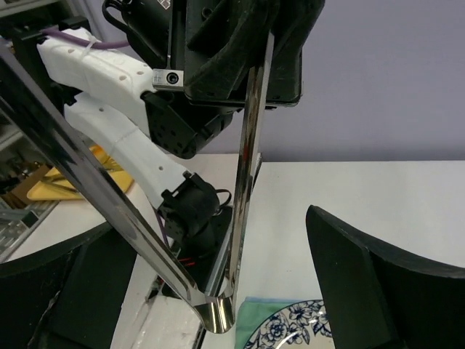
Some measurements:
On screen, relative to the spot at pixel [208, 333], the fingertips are higher.
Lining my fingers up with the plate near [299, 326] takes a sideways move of 8.9 centimetres right.
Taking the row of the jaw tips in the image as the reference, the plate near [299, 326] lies below it.
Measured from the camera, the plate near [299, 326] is 36.1 centimetres away.
